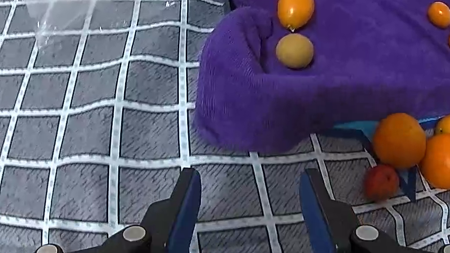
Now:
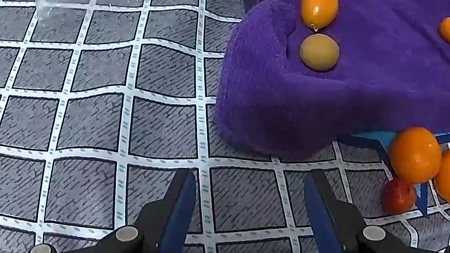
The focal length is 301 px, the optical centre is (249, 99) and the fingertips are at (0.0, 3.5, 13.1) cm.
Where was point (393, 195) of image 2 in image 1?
[377, 182]
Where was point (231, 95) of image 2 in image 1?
[208, 100]
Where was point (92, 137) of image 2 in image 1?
[87, 144]
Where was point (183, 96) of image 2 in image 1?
[168, 104]
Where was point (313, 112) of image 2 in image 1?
[287, 108]
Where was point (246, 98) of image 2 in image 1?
[221, 101]
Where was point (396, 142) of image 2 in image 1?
[378, 130]
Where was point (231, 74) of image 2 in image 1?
[206, 80]
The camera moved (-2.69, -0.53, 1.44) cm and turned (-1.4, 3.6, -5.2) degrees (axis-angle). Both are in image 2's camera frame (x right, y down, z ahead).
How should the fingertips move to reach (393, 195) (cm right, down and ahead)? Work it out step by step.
Match in image 1: (377, 182)
Lens distortion: too large to triangulate
Estimated depth ≈ 16.0 cm
Right of the camera ≈ 8.7 cm
Down from the camera ≈ 5.8 cm
Offset = (right, down, depth) - fingertips = (8.7, 5.8, 16.0) - (0.0, 3.5, 13.1) = (8.7, 2.3, 2.9) cm
Would closing now pinch that exact spot? no
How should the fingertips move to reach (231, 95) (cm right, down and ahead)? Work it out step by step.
Match in image 1: (208, 100)
Lens distortion: small
With the camera's turn undone = (208, 100) rotated by (1.4, -3.6, 5.2) degrees = (189, 88)
Shift in x = 189 - 231 = -42 px
Pixels from centre = 189 - 249 = -60 px
Depth = (focal length · move right - pixels from centre · move ahead) / shift = (301 · (-2.69) - (-60) · 1.44) / (-42) = (-809.69 - (-86.4)) / (-42) = -723.29 / (-42) = 17.2 cm
Right of the camera = (x - centre x) · depth / focal length = (231 - 249) · 17.2 / 301 = -1.0 cm
Down from the camera = (y - centre y) · depth / focal length = (95 - 99) · 17.2 / 301 = -0.2 cm
Offset = (right, down, depth) - fingertips = (-1.0, -0.2, 17.2) - (0.0, 3.5, 13.1) = (-1.0, -3.7, 4.1) cm
Would closing now pinch that exact spot? no
